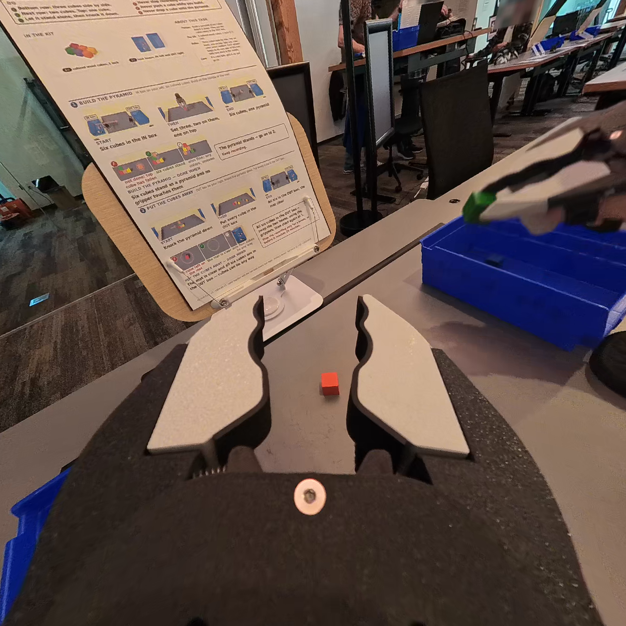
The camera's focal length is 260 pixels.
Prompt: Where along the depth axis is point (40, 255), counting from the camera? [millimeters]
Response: Approximately 3331 mm.

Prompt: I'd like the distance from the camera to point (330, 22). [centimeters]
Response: Approximately 401.4 cm.

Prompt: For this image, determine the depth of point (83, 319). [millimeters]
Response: Approximately 2050 mm.

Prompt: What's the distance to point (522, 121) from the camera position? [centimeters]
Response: Approximately 383.0 cm.

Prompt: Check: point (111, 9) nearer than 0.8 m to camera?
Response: Yep.

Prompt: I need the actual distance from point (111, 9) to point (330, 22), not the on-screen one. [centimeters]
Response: Approximately 549.6 cm.

